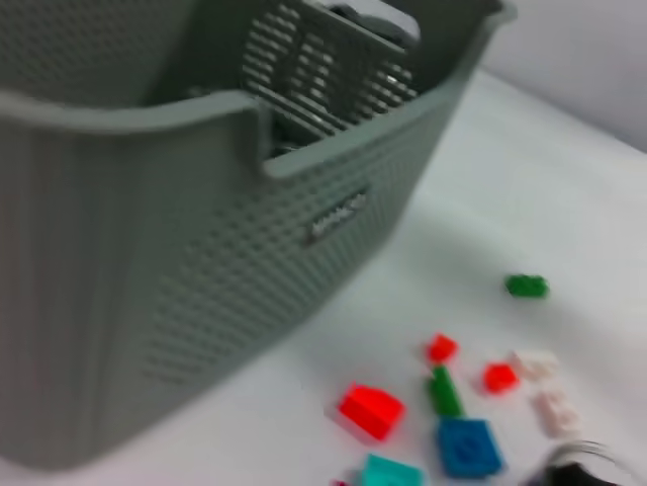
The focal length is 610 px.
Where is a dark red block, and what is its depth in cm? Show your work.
Location: (376, 410)
Opposite edges: (349, 391), (394, 425)
Apparent size = √((394 - 349)² + (425 - 391)²) = 56 px
Actual size ≈ 3.1 cm
Depth = focal length · actual size / apparent size = 610 · 3.1 / 56 = 33.8 cm
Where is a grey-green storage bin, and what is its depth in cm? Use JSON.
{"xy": [165, 247], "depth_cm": 22.4}
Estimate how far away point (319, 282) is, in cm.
36.6
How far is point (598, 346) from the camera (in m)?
0.468
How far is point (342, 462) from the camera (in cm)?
33.2
